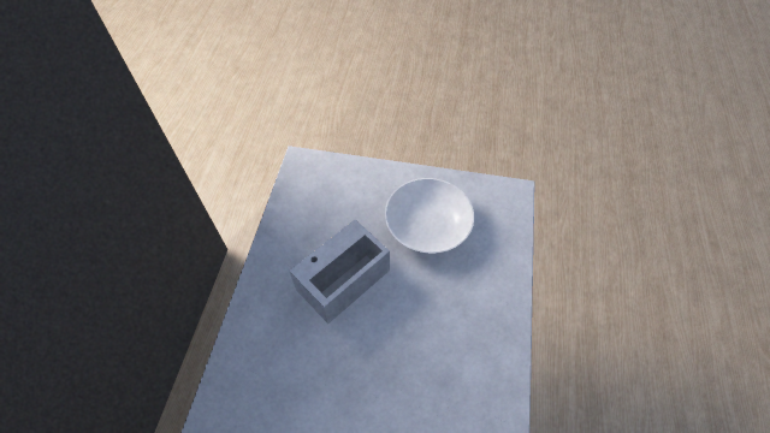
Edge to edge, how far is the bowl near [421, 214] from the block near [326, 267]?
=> 4.1 cm
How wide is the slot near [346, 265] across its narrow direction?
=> 4.6 cm
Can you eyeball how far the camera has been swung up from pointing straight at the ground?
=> 33 degrees
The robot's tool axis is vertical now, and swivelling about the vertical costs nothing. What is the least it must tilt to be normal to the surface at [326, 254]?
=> 1 degree
